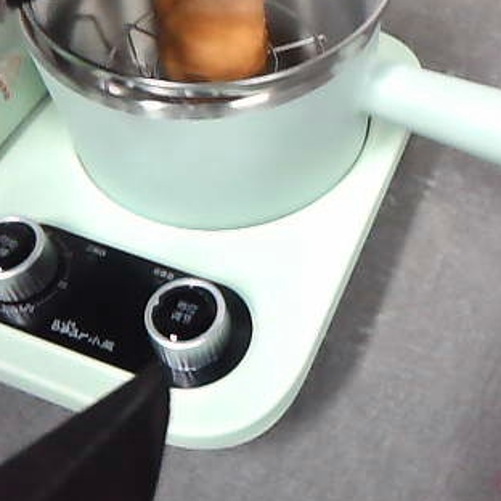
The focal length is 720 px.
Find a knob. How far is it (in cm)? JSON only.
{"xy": [12, 260], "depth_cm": 30.7}
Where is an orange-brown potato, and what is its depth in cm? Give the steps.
Pixel: (211, 16)
Edges: (156, 23), (264, 8)
Size in pixels = √((264 − 156)² + (23 − 8)²) = 109 px
Real size ≈ 4.7 cm
Distance from the camera = focal length × real size ÷ size in pixels = 720 × 4.7 ÷ 109 = 31.0 cm
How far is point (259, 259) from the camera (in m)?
0.335
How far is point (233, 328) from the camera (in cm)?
31.1
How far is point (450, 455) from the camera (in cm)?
34.0
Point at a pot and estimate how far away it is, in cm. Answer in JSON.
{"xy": [207, 156], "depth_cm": 29.8}
